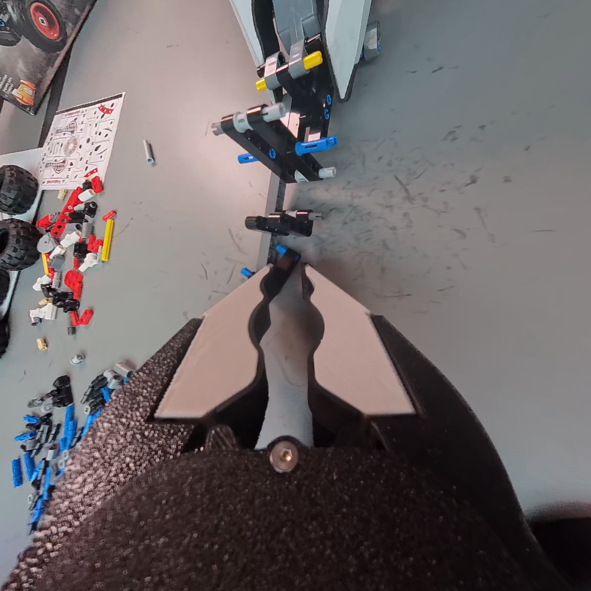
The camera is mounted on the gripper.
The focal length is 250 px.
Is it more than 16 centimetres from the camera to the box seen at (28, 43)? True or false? True.
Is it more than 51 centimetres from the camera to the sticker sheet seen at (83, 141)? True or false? False.
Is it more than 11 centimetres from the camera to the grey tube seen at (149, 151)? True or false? True.
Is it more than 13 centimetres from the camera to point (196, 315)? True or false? True.
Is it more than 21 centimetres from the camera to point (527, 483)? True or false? False.
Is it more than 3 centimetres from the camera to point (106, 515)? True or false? True.
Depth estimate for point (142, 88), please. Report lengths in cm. 25.5 centimetres.
